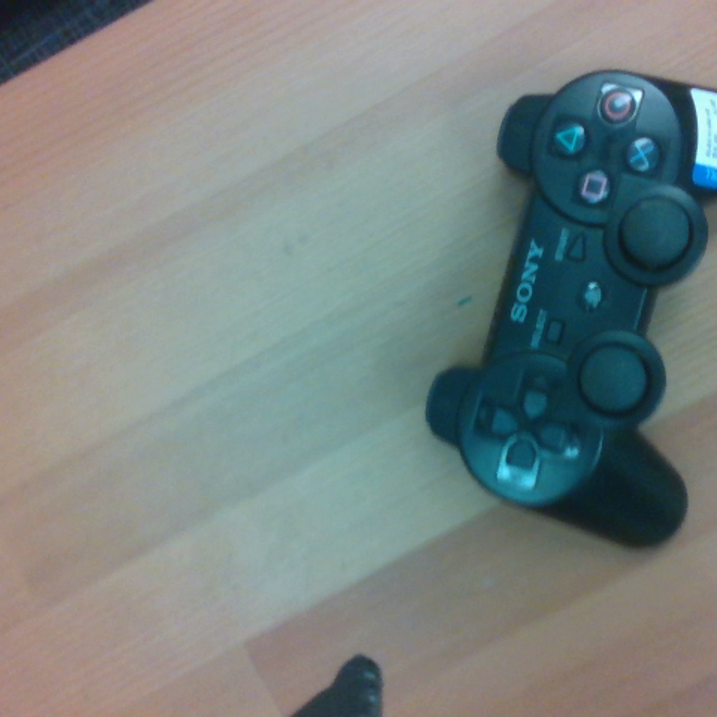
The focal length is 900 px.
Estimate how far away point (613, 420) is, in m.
0.261
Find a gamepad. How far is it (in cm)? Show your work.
Position in the image: (622, 150)
Endpoints: (539, 509), (662, 80)
Span in pixels = √((662 − 539)² + (509 − 80)²) = 446 px
Real span ≈ 13.1 cm
Depth = focal length × real span / span in pixels = 900 × 13.1 / 446 = 26.4 cm
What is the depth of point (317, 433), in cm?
30.7
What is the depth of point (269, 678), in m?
0.309
